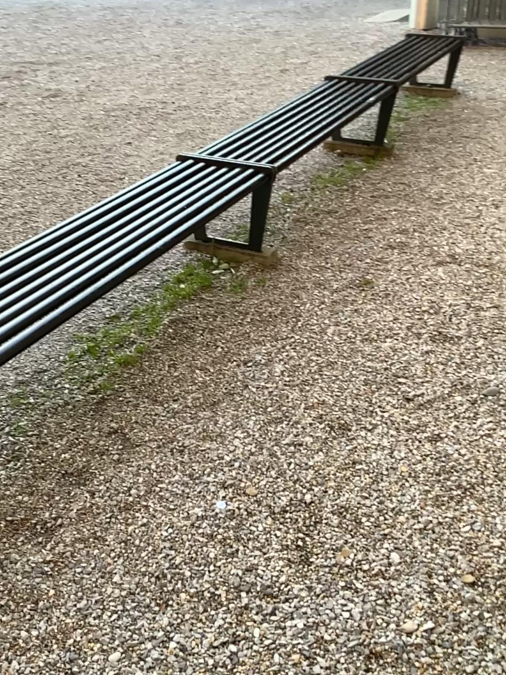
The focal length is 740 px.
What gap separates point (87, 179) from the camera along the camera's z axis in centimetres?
466

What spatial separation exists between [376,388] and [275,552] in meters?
0.89

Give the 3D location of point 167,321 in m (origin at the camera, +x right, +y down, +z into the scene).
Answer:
(-0.37, -0.07, 3.20)

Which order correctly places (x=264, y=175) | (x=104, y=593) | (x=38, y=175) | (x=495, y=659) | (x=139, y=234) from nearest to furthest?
(x=495, y=659) < (x=104, y=593) < (x=139, y=234) < (x=264, y=175) < (x=38, y=175)

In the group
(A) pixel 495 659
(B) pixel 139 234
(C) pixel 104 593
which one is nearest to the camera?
(A) pixel 495 659

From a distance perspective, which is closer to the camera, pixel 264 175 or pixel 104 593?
pixel 104 593

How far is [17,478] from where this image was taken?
234 centimetres

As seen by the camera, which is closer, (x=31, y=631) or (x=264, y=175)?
(x=31, y=631)

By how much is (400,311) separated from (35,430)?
1.63m

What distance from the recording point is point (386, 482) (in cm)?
231

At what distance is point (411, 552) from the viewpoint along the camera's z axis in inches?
81.2

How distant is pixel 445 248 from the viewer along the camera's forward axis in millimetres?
3825

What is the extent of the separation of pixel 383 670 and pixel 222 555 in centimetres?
52

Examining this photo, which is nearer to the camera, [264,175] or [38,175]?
[264,175]

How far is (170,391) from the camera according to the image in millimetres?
2738

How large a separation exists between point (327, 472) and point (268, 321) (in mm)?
981

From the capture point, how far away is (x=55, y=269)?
2.58m

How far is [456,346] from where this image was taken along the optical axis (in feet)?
9.83

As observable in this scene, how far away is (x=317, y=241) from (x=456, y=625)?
2.42 meters

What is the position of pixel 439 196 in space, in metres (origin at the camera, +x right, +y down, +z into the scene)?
(1.14, -0.86, 4.48)

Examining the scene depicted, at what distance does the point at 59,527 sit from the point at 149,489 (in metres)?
0.29

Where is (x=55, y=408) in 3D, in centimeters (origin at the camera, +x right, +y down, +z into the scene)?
(-71, 26, 266)

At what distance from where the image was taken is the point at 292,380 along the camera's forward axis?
2.79 meters
